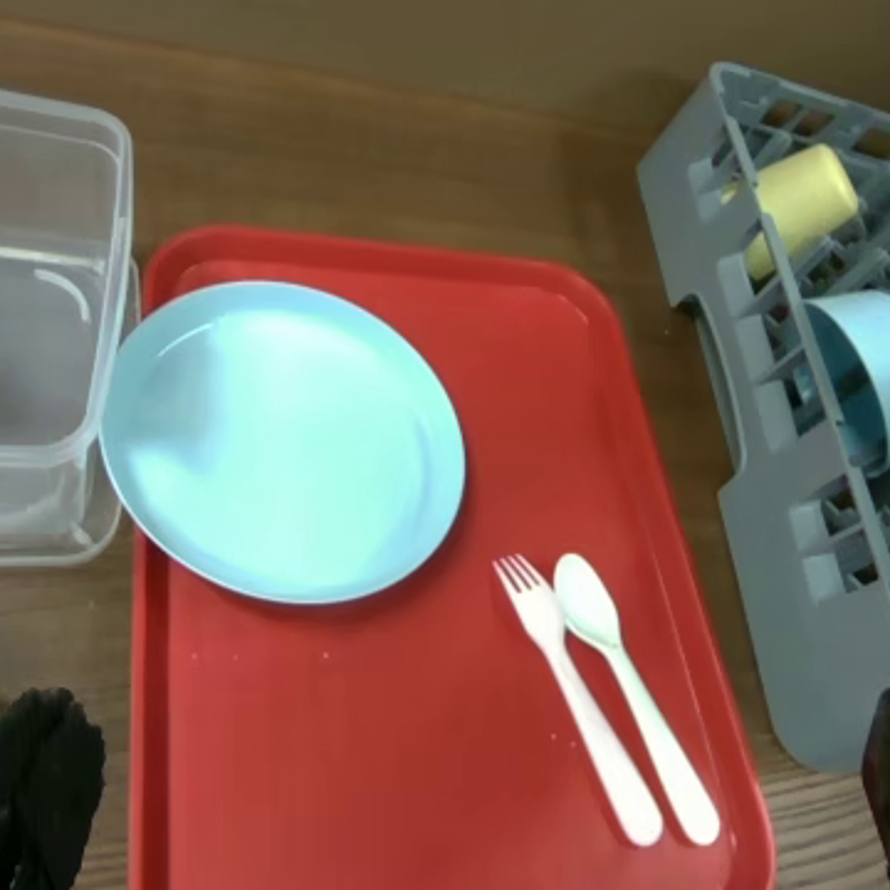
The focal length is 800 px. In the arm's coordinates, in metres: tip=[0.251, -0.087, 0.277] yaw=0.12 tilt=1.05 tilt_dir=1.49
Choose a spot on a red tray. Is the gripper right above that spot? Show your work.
Red tray: pixel (359, 757)
Where the gripper would land: (242, 875)
Gap right in the image ≈ 0.044 m
Gap up in the image ≈ 0.050 m
Image right, in the arm's axes = (cos(yaw), sin(yaw)) = (cos(0.12), sin(0.12)) = (0.993, 0.120)
Image up, in the arm's axes = (-sin(yaw), cos(yaw)) = (-0.120, 0.993)
Move = gap right * image right + gap up * image up = 0.044 * (0.993, 0.120) + 0.050 * (-0.120, 0.993) = (0.038, 0.055) m
Target = tip + move = (0.251, -0.087) + (0.038, 0.055) = (0.289, -0.032) m
Length of the move = sqrt(0.038^2 + 0.055^2) = 0.067 m
Lined up (within 0.02 m)? 0.067 >= 0.02, so no
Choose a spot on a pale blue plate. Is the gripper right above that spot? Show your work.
Pale blue plate: pixel (280, 428)
Where the gripper would land: (242, 875)
Gap right in the image ≈ -0.016 m (as if seen from straight overhead; perspective puts the point's pixel right of the landing spot)
Gap up in the image ≈ 0.213 m
Image right, in the arm's axes = (cos(yaw), sin(yaw)) = (cos(0.12), sin(0.12)) = (0.993, 0.120)
Image up, in the arm's axes = (-sin(yaw), cos(yaw)) = (-0.120, 0.993)
Move = gap right * image right + gap up * image up = -0.016 * (0.993, 0.120) + 0.213 * (-0.120, 0.993) = (-0.041, 0.210) m
Target = tip + move = (0.251, -0.087) + (-0.041, 0.210) = (0.210, 0.123) m
Length of the move = sqrt((-0.041)^2 + 0.210^2) = 0.214 m
Lined up (within 0.02 m)? 0.214 >= 0.02, so no
